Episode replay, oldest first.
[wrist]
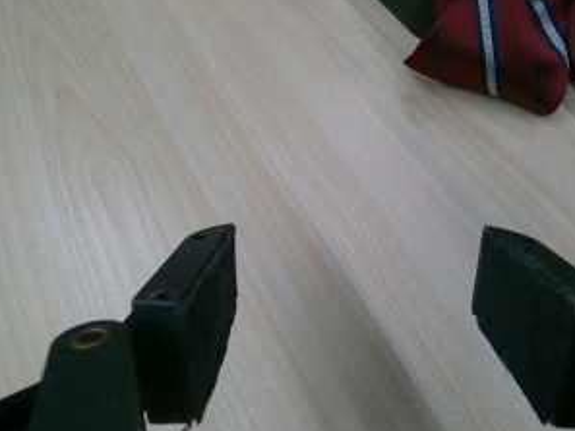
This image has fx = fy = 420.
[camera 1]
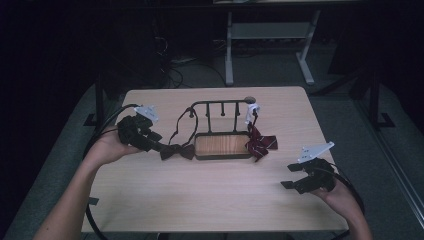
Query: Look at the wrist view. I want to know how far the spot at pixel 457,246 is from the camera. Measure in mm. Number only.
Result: 160
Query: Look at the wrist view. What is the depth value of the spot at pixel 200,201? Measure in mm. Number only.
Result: 181
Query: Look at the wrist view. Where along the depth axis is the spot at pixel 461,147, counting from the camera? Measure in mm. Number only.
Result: 176
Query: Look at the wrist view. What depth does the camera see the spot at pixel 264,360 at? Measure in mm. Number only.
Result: 153
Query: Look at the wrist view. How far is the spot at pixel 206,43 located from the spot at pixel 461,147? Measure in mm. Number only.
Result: 134
